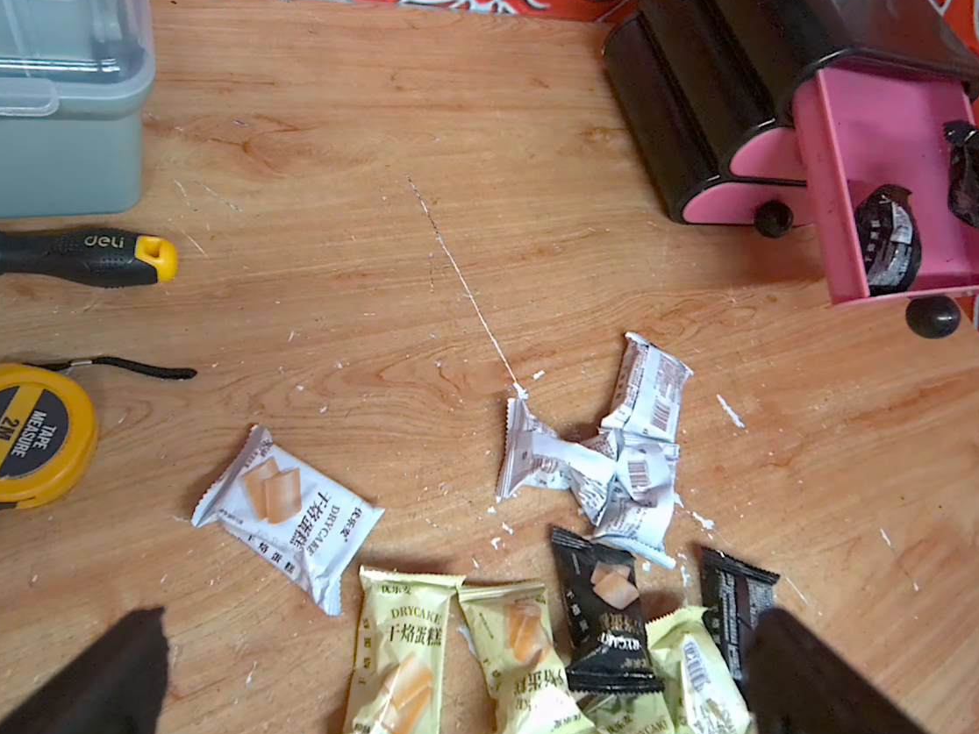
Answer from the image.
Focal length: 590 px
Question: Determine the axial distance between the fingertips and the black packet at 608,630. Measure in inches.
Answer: roughly 5.2 in

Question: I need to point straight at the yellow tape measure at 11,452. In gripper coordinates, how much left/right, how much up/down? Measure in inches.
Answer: 7.8 in to the left; 3.5 in down

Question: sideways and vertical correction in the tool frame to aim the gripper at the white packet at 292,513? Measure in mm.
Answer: 78 mm to the left; 134 mm down

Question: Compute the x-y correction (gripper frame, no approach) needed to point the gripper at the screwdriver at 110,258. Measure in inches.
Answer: 7.2 in to the left; 1.5 in down

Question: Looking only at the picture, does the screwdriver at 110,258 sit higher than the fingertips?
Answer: yes

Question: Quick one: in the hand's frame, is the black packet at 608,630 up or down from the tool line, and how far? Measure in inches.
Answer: 7.2 in down

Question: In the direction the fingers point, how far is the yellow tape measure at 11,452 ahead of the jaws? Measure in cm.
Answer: roughly 14.6 cm

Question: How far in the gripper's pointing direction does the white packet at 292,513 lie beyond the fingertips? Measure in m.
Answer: roughly 0.156 m

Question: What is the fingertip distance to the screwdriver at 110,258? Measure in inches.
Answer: roughly 11.8 in

